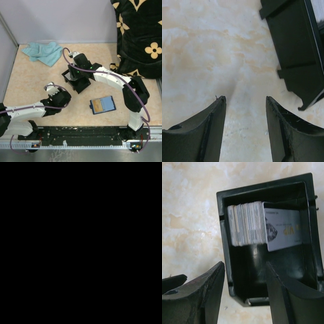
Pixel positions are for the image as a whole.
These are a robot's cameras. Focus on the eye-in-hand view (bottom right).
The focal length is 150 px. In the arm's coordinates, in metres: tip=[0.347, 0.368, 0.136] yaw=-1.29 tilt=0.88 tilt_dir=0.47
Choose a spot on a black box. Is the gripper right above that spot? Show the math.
Black box: at (264, 187)
Where the gripper would land: (260, 254)
Error right in the image ≈ 0.015 m
Error up in the image ≈ 0.089 m
Image right, in the arm's axes = (cos(yaw), sin(yaw)) = (cos(-1.29), sin(-1.29)) = (0.277, -0.961)
Image up, in the arm's axes = (-sin(yaw), cos(yaw)) = (0.961, 0.277)
Move = error right × image right + error up × image up = 0.015 × (0.277, -0.961) + 0.089 × (0.961, 0.277) = (0.090, 0.010) m
Goal = tip + move = (0.347, 0.368) + (0.090, 0.010) = (0.437, 0.378) m
Distance to move = √(0.090² + 0.010²) = 0.091 m
Lined up (within 0.02 m)? 0.091 ≥ 0.02, so no
